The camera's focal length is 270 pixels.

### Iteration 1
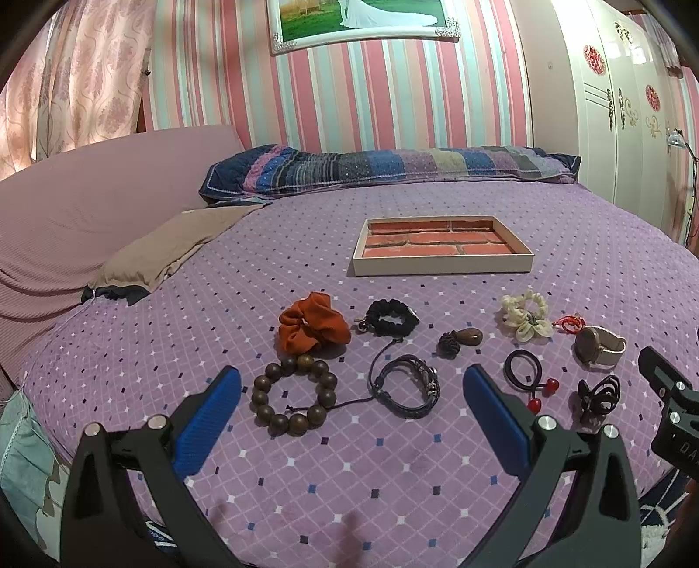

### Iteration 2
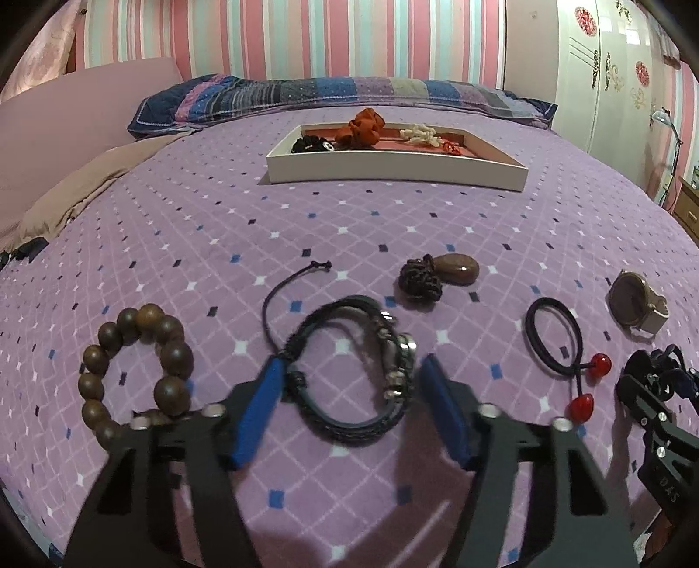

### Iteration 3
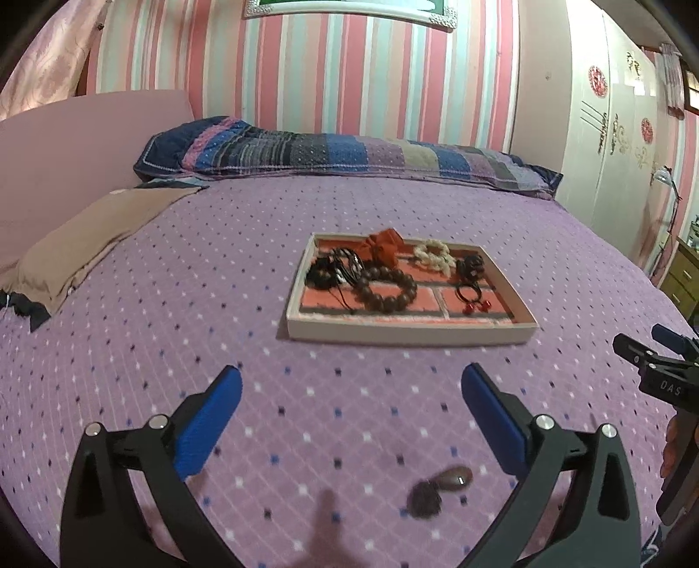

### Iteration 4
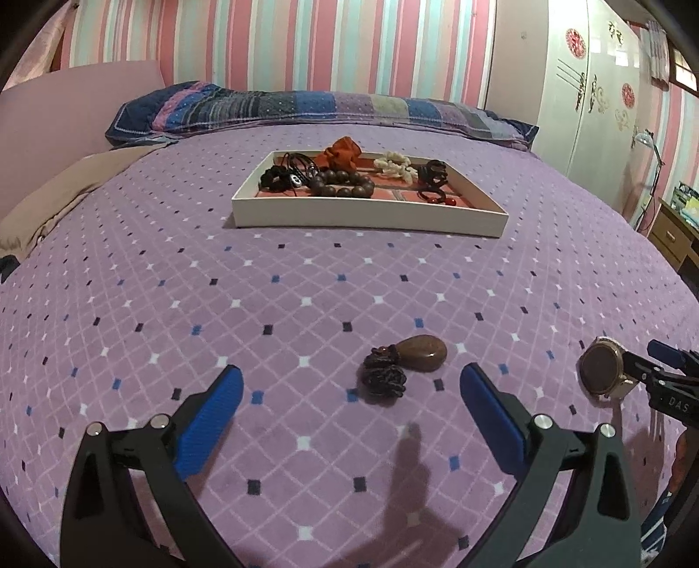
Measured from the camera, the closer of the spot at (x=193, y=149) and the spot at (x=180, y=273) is the spot at (x=180, y=273).
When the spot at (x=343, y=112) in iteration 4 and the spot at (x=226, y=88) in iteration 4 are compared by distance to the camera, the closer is the spot at (x=343, y=112) in iteration 4.
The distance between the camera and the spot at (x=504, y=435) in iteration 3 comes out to 0.07m.
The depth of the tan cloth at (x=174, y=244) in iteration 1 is 0.73m.
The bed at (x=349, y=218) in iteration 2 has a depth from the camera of 0.22m.
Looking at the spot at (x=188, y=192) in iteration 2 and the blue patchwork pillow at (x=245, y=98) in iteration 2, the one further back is the blue patchwork pillow at (x=245, y=98) in iteration 2.
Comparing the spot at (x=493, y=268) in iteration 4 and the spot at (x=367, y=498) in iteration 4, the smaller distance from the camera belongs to the spot at (x=367, y=498) in iteration 4.
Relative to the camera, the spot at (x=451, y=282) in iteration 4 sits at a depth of 0.23m.
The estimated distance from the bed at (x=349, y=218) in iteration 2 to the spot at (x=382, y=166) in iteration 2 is 0.11m.
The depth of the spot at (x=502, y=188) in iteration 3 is 1.14m.
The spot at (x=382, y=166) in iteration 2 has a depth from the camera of 0.28m.
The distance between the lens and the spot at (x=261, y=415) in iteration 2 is 0.08m.
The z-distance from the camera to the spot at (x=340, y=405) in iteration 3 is 0.24m.
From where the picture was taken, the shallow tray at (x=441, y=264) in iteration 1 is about 0.44m away.
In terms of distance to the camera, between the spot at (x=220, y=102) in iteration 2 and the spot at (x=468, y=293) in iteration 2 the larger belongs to the spot at (x=220, y=102) in iteration 2.
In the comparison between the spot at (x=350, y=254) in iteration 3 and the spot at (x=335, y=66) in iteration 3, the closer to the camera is the spot at (x=350, y=254) in iteration 3.
